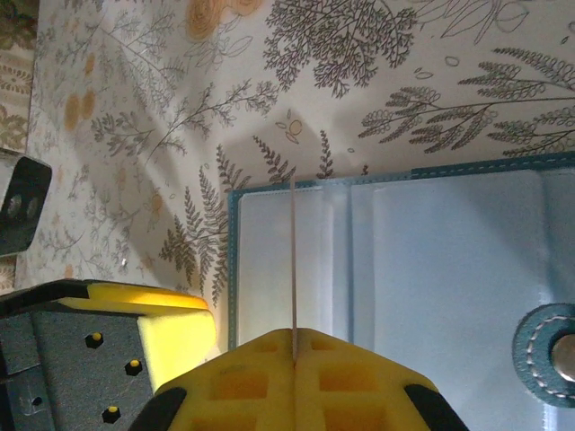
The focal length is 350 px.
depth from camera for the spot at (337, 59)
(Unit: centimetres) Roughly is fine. 16 cm, roughly.
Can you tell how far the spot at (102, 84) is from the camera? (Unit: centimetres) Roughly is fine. The depth is 31 cm.
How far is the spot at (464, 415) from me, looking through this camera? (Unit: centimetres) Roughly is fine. That's 11 cm.
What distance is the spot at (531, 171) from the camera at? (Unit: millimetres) It's roughly 108 mm from the lens.
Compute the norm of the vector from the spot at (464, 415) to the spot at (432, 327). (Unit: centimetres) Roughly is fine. The distance is about 3 cm.
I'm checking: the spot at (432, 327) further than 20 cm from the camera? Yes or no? no
